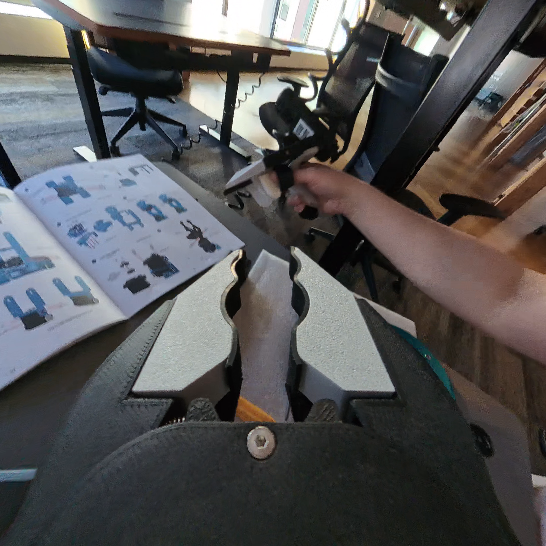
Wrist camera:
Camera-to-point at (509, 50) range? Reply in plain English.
Approximately 53.0 centimeters.

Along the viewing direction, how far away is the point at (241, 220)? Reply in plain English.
It's roughly 45.7 centimeters from the lens.

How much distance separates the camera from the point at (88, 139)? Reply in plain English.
Depth: 163.4 centimeters.

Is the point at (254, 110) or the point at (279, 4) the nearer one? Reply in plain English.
The closer one is the point at (254, 110).

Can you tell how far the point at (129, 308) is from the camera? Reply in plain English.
Estimated at 28.9 centimeters.

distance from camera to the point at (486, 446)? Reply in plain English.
Looks like 30.6 centimeters.

